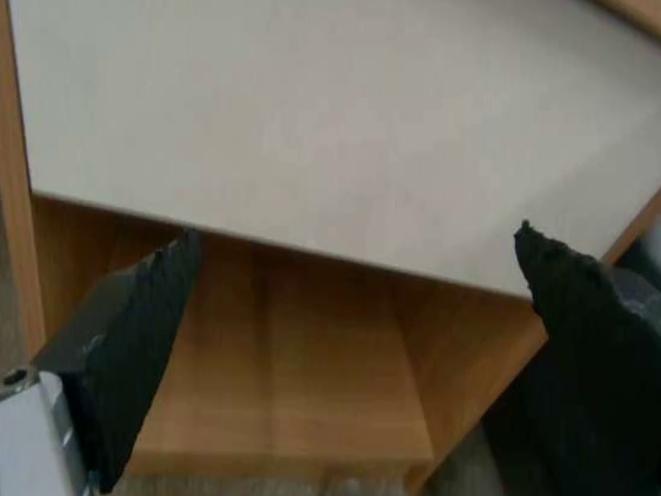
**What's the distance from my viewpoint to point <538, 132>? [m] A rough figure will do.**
about 0.22m

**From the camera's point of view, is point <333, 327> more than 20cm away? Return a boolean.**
true

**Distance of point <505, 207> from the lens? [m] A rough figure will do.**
about 0.25m

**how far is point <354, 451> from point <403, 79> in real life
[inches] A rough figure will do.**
about 13in

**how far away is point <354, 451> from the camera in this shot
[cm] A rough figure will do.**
about 44cm

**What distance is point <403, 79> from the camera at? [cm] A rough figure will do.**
about 18cm

